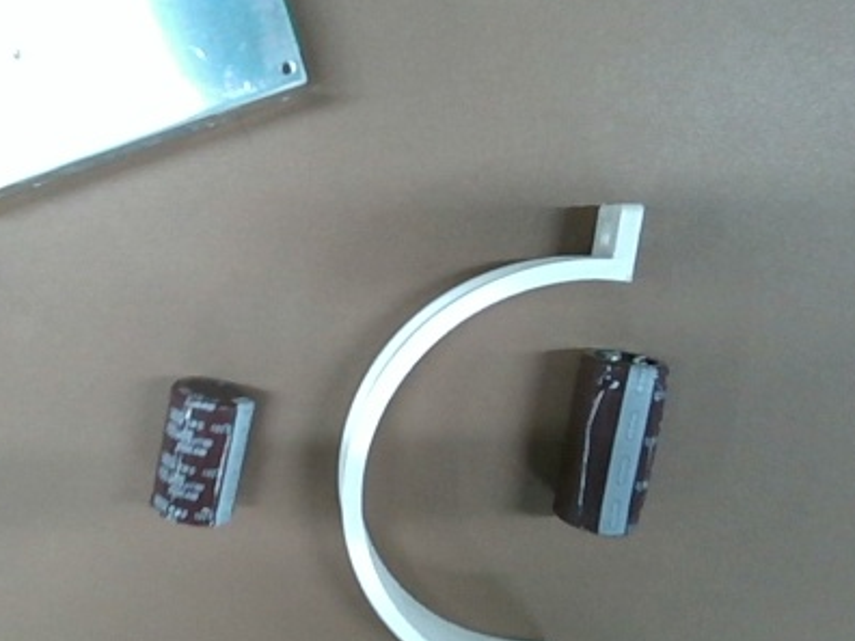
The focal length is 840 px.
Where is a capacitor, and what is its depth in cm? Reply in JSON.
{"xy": [618, 389], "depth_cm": 28.2}
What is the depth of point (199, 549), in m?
0.33
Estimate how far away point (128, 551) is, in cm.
32.5
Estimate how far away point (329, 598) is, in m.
0.33
